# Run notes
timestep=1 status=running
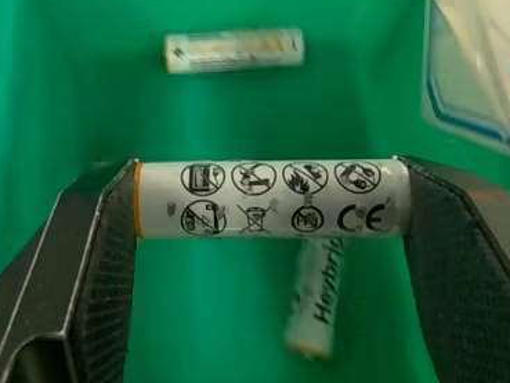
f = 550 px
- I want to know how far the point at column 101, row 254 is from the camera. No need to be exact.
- Maybe 68 mm.
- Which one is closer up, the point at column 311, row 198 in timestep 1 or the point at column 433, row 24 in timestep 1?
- That's the point at column 311, row 198 in timestep 1.
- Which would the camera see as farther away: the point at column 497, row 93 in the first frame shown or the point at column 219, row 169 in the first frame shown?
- That would be the point at column 497, row 93 in the first frame shown.
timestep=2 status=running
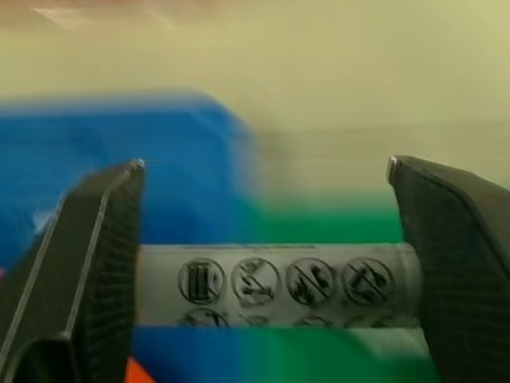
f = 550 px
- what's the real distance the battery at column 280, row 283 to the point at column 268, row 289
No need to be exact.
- 2 mm or so.
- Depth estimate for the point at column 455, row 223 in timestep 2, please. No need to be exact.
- Approximately 80 mm.
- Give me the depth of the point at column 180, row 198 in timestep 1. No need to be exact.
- 96 mm.
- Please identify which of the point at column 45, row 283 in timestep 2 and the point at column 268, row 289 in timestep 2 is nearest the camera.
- Pretty sure it's the point at column 45, row 283 in timestep 2.
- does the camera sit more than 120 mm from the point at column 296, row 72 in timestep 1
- Yes
